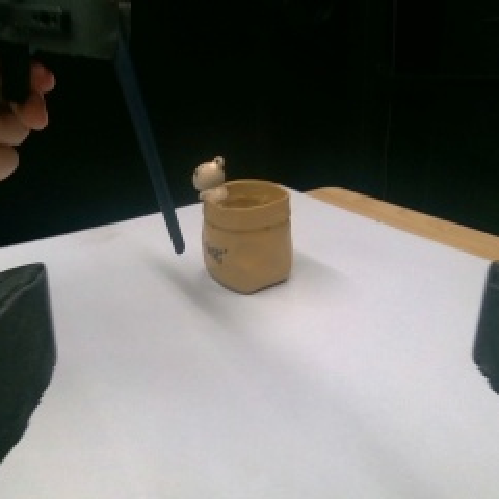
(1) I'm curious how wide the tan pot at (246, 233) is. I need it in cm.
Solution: 7.3
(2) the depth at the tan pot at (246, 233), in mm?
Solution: 358
